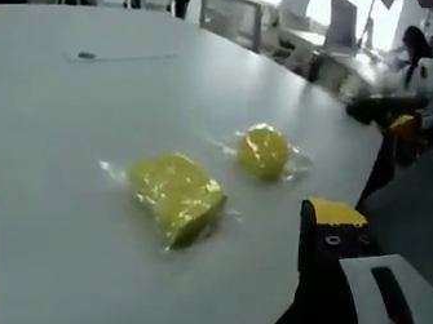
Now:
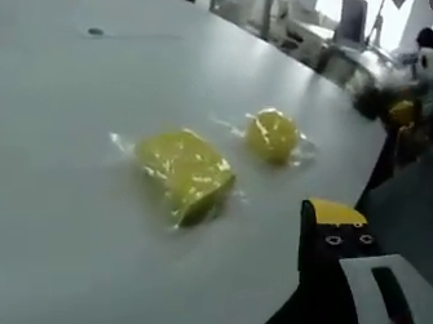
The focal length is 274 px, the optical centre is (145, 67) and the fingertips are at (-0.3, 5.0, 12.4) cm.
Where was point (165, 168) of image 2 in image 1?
[154, 194]
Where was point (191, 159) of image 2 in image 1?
[182, 183]
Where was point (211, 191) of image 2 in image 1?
[201, 214]
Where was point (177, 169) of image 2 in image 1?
[168, 193]
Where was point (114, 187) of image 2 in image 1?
[106, 214]
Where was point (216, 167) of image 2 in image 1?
[206, 189]
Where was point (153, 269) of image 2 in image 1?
[146, 291]
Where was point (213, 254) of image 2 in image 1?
[207, 274]
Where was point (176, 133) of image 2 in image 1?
[167, 157]
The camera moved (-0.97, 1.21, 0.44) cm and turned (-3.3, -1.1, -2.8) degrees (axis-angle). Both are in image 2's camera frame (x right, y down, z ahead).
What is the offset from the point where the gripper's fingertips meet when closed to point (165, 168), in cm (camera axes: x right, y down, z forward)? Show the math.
Same point in image 1: (154, 194)
Lens distortion: too large to triangulate
Depth by eye ≈ 24.5 cm
Right of the camera ≈ 1.9 cm
Down from the camera ≈ 9.6 cm
Offset = (right, down, depth) - fingertips = (1.9, 9.6, 24.5) - (-0.3, 5.0, 12.4) = (2.2, 4.6, 12.1) cm
Between the fingers? no
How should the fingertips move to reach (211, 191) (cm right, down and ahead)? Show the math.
Same point in image 1: (201, 214)
Lens distortion: noticeable, but triangulation still works here
Corrected for the turn = (201, 214) rotated by (3.3, 1.1, 2.8) degrees = (198, 197)
Shift in x = 198 - 211 = -13 px
Pixels from centre = 198 - 145 = 53 px
Depth = (focal length · move right - pixels from centre · move ahead) / shift = (274 · (-0.97) - 53 · 0.44) / (-13) = (-265.78 - 23.32) / (-13) = -289.1 / (-13) = 22.2 cm
Right of the camera ≈ 5.9 cm
Down from the camera ≈ 11.1 cm
Offset = (right, down, depth) - fingertips = (5.9, 11.1, 22.2) - (-0.3, 5.0, 12.4) = (6.2, 6.1, 9.8) cm
Between the fingers? no
